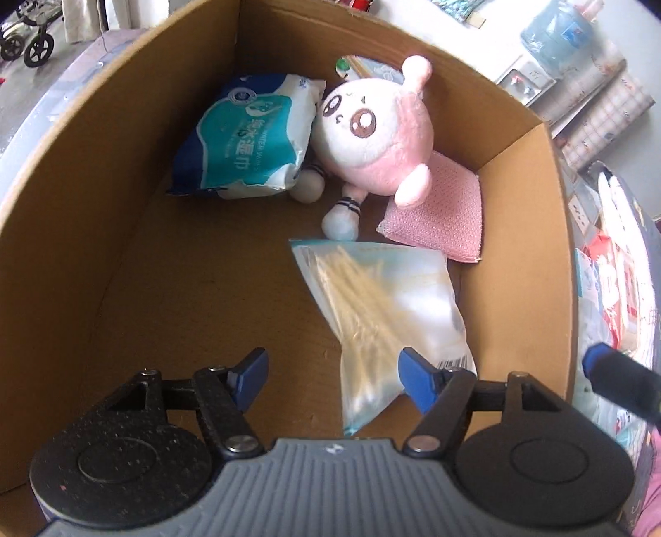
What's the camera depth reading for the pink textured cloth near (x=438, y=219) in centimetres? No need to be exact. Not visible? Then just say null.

23

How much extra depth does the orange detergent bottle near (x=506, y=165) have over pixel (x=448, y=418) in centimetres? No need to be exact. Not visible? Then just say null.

null

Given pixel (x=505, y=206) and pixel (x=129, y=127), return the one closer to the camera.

pixel (x=129, y=127)

